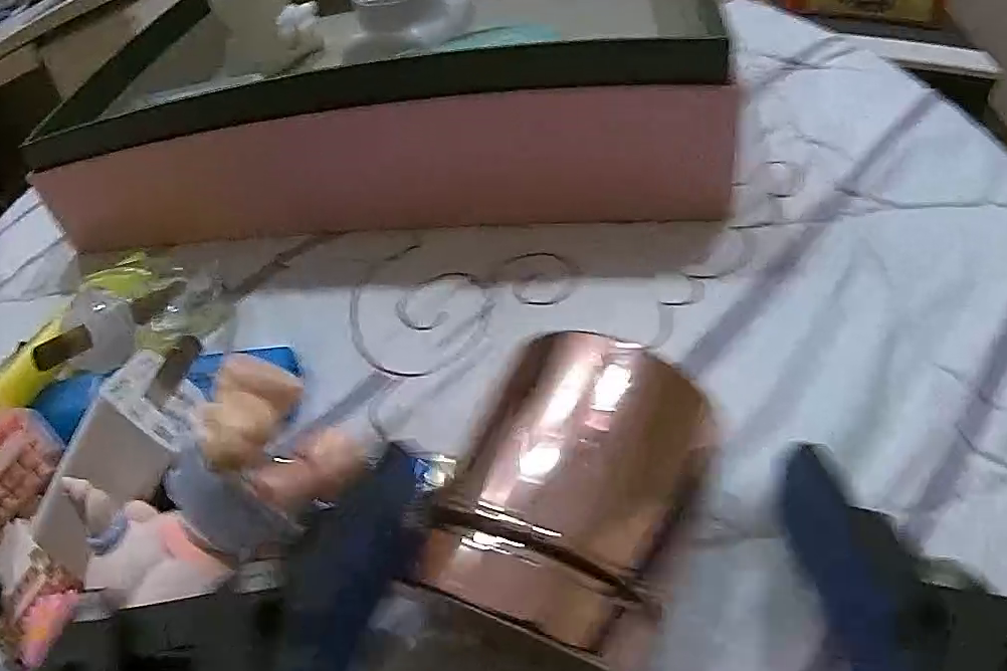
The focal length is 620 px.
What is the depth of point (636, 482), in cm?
9.7
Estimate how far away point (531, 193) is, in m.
0.18
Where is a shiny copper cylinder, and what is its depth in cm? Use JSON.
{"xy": [567, 506], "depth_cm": 9.1}
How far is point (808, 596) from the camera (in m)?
0.11
